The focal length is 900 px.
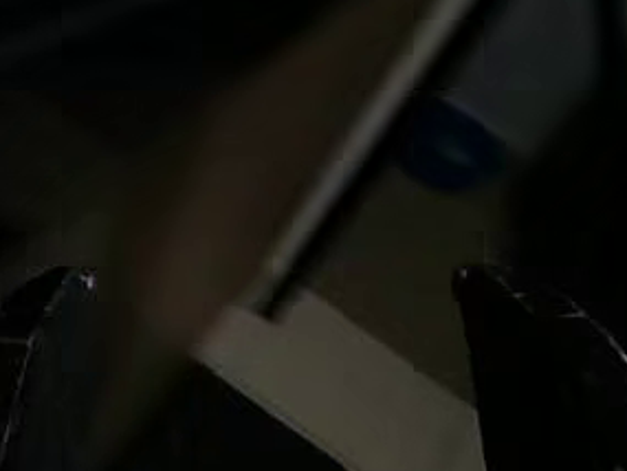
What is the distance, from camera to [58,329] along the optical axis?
9.3 cm

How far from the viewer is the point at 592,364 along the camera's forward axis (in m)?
0.09

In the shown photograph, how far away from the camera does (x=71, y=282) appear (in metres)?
0.10

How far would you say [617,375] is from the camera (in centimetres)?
8.9

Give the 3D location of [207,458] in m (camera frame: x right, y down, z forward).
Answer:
(-0.104, 0.219, 0.886)

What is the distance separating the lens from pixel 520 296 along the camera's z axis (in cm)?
10.2

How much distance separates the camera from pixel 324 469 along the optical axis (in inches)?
37.49

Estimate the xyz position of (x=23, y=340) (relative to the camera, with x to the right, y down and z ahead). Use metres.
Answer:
(-0.028, 0.010, 0.086)

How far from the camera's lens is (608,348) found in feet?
0.30

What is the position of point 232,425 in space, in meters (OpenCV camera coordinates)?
(-0.083, 0.191, 0.910)

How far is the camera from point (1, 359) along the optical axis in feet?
0.27

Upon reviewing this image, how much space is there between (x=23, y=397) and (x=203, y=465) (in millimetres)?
835

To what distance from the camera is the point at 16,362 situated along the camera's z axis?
8.3 centimetres
